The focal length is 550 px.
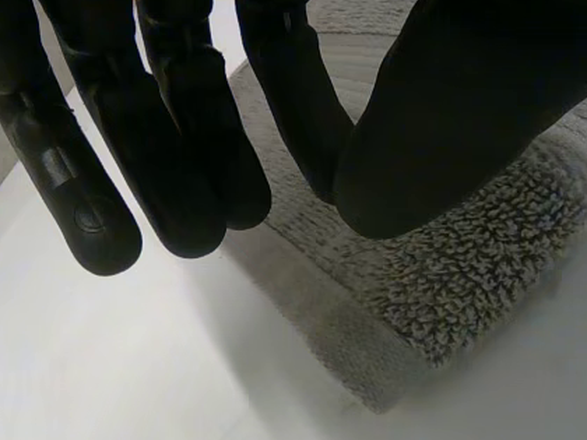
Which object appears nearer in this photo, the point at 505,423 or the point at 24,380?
the point at 505,423

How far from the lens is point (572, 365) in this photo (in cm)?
12.8

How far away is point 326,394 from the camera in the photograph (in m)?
0.162

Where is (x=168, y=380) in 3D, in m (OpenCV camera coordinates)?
(-0.050, 0.065, 0.213)

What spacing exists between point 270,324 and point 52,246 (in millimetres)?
249

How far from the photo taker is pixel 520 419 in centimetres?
12.8

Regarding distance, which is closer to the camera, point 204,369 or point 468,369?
point 468,369

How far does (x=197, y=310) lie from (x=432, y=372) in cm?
11.0

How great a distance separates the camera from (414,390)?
14.6cm

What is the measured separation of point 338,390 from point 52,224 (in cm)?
31.7

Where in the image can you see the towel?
(459, 285)

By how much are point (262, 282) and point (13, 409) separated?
18.7 centimetres

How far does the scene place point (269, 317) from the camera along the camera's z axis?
0.640 ft

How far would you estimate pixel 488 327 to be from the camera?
0.142 meters

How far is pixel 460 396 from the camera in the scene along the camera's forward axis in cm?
13.9

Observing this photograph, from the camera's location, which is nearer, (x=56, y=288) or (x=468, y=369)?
(x=468, y=369)

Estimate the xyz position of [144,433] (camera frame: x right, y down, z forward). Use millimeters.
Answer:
(-58, 84, 205)

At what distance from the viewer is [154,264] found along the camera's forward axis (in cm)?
26.8
